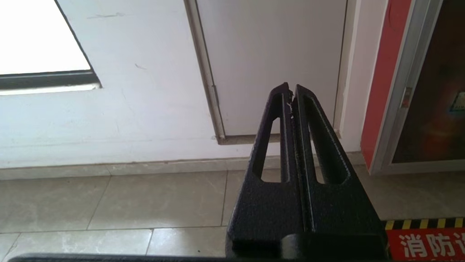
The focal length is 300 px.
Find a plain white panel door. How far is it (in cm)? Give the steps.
Pixel: (269, 31)
Edges: (204, 37), (341, 37)
Span in pixels = 341 - 204 = 137 px
Physical span: about 49.2 cm
Distance = focal length * physical span / span in pixels = 300 * 49.2 / 137 = 107.7 cm
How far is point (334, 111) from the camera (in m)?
1.29
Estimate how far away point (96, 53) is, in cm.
107.4
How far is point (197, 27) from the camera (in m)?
1.04
